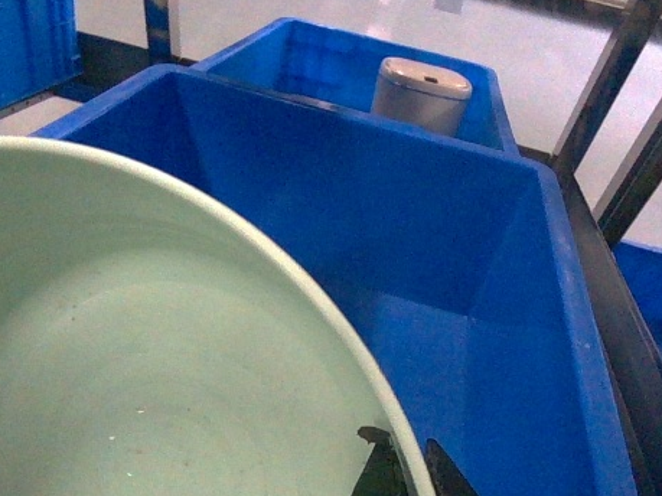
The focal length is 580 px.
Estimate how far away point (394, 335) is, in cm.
55.1
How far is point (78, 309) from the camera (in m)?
0.11
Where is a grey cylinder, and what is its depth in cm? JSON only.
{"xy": [421, 95], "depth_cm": 78.2}
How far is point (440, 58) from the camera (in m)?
0.88
